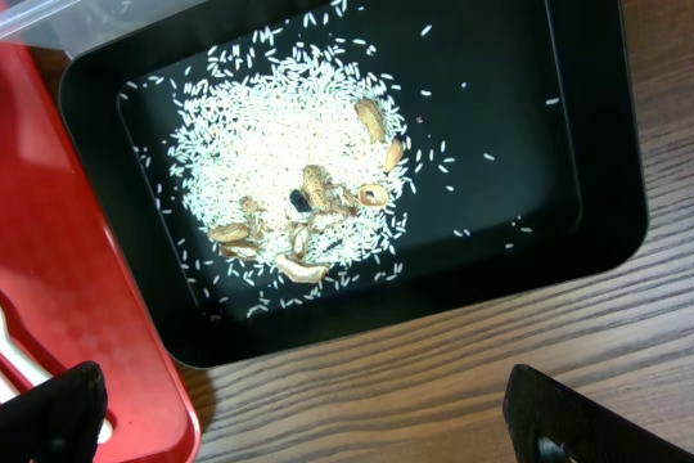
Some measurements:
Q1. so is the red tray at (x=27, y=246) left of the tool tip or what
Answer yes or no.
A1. yes

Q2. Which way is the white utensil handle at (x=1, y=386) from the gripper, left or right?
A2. left

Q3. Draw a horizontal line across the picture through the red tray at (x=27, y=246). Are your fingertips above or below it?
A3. below

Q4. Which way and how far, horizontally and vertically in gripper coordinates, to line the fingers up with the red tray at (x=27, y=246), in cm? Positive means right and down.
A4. -19.1, 5.6

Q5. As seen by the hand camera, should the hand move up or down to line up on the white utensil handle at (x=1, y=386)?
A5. down

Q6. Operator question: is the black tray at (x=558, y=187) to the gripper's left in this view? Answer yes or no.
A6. no

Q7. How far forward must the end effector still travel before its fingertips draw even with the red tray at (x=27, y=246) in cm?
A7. 18.1

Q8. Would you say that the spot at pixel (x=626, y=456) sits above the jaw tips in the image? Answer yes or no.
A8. no

